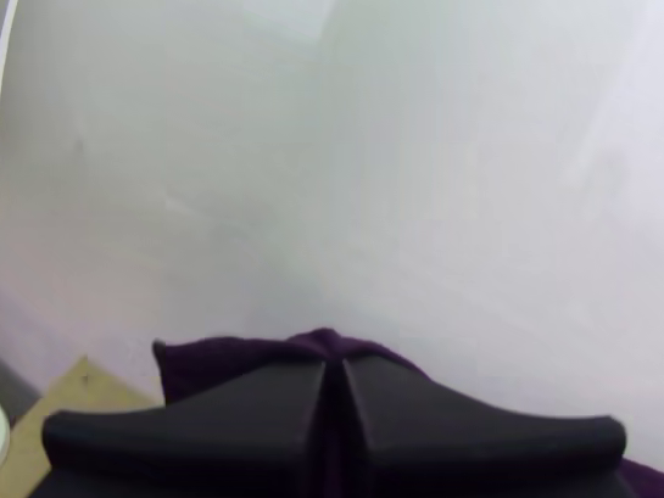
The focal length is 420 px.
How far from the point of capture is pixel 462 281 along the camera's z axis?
43.7 cm

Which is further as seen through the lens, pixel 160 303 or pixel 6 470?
pixel 160 303

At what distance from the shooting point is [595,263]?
40.0 cm

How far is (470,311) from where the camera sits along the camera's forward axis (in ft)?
1.47

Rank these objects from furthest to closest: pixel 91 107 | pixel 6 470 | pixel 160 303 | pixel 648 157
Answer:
pixel 160 303, pixel 91 107, pixel 648 157, pixel 6 470

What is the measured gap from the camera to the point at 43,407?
13.20 inches

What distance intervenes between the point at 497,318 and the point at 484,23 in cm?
31.3

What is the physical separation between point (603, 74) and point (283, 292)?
0.42 meters

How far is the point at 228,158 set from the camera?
0.43 metres

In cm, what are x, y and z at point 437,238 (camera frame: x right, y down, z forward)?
(10.9, -1.1, 42.4)

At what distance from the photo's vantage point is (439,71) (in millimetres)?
363

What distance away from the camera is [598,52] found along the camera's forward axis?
32.2 centimetres

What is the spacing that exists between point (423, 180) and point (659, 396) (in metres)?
0.48

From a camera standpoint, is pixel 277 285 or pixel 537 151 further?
pixel 277 285

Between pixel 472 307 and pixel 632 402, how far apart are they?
1.022ft

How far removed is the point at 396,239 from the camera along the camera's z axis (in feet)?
1.42

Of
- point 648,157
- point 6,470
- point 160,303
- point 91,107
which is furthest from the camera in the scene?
point 160,303

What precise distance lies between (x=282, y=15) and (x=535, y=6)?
0.819 ft

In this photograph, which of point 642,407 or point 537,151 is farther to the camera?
point 642,407

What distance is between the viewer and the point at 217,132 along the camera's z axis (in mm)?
424

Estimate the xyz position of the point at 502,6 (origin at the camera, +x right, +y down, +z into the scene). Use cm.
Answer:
(16.2, -23.0, 32.7)

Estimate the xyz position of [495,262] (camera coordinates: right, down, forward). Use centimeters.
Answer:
(17.3, 1.4, 42.2)

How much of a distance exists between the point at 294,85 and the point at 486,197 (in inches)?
8.73
